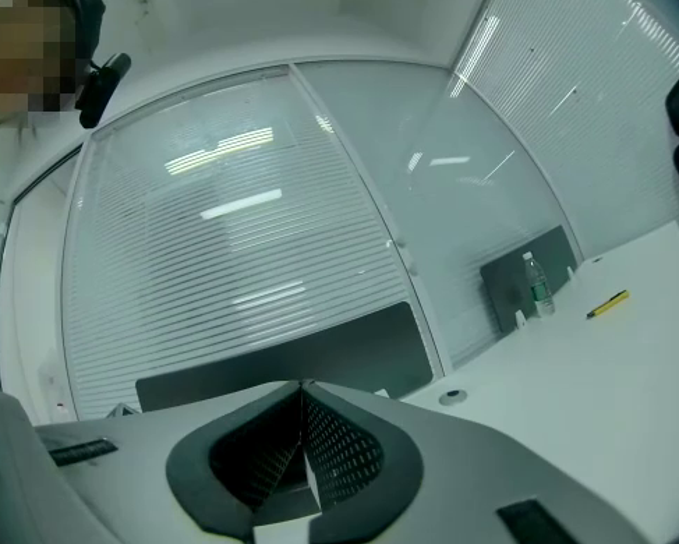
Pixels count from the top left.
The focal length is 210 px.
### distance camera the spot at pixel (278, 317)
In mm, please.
Roughly 527 millimetres from the viewpoint.

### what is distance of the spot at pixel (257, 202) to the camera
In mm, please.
Estimated at 613 millimetres.

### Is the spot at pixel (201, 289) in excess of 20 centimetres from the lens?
Yes.

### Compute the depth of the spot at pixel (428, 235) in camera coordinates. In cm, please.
67.4 centimetres.

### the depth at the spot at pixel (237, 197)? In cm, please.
60.8 centimetres from the camera.

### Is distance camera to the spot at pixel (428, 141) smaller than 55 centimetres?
No.

